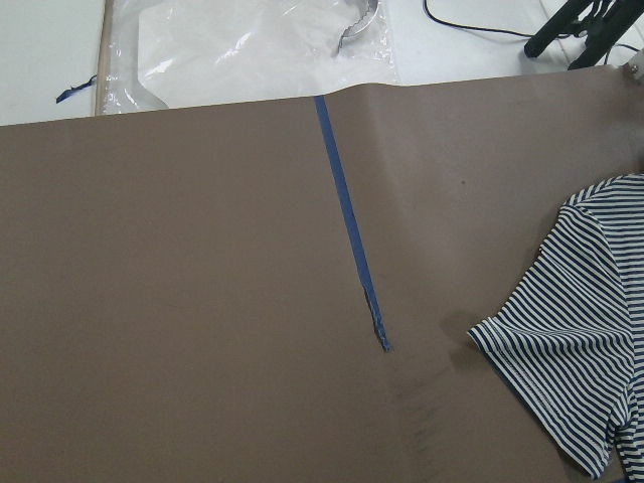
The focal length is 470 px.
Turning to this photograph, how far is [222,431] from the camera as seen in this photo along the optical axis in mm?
349

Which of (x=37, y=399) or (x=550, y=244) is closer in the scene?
(x=37, y=399)

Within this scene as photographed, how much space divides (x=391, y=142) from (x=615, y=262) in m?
0.239

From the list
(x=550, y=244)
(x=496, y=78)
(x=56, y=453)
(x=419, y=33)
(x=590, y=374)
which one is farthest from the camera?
(x=419, y=33)

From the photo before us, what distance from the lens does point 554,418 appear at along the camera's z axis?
1.267 ft

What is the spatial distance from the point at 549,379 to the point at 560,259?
0.114 metres

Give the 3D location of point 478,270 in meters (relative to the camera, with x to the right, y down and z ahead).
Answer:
(0.141, 0.024, 0.425)

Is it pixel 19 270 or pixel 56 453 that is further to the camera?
pixel 19 270

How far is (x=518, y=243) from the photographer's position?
0.441 metres

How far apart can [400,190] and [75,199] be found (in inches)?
11.23

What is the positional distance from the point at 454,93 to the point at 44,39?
18.81 inches

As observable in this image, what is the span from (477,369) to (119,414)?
0.935ft

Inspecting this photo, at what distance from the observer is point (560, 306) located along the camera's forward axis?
0.423 meters

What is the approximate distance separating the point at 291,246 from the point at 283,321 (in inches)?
2.60

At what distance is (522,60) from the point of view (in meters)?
0.660

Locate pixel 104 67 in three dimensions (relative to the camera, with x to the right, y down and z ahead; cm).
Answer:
(-25.6, -20.7, 54.8)

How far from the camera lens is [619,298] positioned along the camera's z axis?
43.2 cm

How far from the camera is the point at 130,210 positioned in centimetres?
39.6

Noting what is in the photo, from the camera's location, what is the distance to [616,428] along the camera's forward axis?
384mm

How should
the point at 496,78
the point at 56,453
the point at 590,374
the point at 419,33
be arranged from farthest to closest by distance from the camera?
the point at 419,33 → the point at 496,78 → the point at 590,374 → the point at 56,453

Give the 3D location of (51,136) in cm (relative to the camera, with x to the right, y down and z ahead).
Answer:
(-23.7, -9.4, 40.9)

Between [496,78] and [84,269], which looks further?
[496,78]

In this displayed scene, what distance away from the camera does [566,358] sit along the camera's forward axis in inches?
15.99
